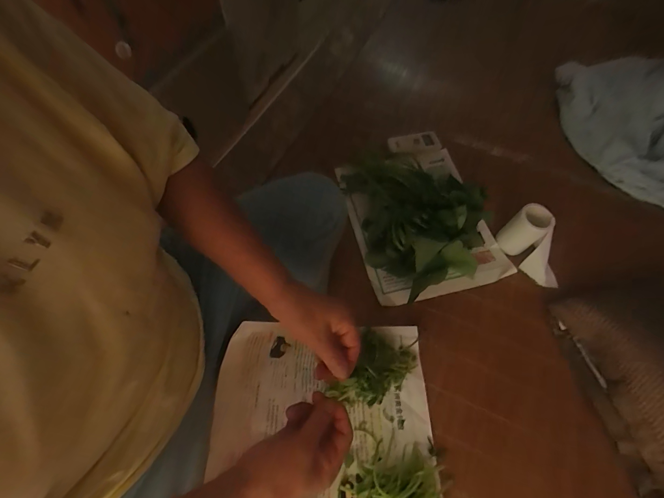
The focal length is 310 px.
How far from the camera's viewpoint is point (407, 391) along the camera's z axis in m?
0.491

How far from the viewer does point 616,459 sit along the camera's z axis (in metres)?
0.457

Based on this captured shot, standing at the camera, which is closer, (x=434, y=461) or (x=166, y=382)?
(x=166, y=382)

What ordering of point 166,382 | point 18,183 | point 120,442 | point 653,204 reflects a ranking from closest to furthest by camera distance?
point 18,183 < point 120,442 < point 166,382 < point 653,204

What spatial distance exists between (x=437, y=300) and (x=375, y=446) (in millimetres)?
265

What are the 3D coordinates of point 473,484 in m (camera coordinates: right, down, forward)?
(0.204, 0.341, 0.443)

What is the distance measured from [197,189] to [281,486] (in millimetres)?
292

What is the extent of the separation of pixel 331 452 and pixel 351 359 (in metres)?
0.094

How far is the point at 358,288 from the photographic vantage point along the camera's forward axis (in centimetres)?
56.8

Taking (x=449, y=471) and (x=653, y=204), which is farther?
(x=653, y=204)

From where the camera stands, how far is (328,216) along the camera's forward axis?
1.884 ft

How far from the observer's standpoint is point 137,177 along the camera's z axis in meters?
0.268

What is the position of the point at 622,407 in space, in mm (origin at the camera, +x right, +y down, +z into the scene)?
(459, 250, 485)

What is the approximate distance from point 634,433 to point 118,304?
0.704 meters

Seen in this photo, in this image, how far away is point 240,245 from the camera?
0.332 metres

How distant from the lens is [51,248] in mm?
197

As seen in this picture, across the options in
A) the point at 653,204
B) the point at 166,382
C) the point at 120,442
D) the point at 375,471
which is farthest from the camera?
the point at 653,204

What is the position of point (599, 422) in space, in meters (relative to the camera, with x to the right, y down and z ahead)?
(0.416, 0.270, 0.476)

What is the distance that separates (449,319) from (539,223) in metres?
0.245

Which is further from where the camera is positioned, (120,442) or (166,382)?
(166,382)

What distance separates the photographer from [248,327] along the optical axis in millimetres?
410

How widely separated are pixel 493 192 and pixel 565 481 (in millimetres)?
699

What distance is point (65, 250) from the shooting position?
0.204m
